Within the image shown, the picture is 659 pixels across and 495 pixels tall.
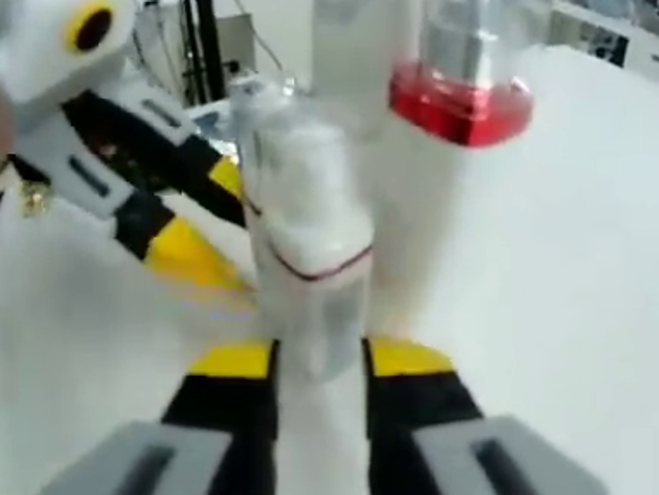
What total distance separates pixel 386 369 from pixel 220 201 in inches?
4.94

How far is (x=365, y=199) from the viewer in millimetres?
107

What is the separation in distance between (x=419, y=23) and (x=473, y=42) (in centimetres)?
2.0

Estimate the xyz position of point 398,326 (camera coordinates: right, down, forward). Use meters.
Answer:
(0.029, 0.034, 0.148)

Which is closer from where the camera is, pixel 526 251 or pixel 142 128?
pixel 142 128

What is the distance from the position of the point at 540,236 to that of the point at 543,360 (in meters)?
0.100

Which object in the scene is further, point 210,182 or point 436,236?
point 210,182

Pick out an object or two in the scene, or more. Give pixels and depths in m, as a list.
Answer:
- small bottle (307, 234): 0.100 m

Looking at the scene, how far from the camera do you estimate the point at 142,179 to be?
0.887ft

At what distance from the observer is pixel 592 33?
7.233ft

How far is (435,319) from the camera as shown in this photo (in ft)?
0.610

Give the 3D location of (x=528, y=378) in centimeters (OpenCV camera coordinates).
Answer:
(9.9, 7.1, 15.6)

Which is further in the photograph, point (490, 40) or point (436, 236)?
point (436, 236)

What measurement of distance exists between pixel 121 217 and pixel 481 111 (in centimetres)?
14.1

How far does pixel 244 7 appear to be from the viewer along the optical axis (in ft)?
4.921

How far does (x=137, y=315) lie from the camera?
0.607 ft

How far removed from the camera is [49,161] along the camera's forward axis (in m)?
0.120

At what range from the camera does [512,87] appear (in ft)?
0.266
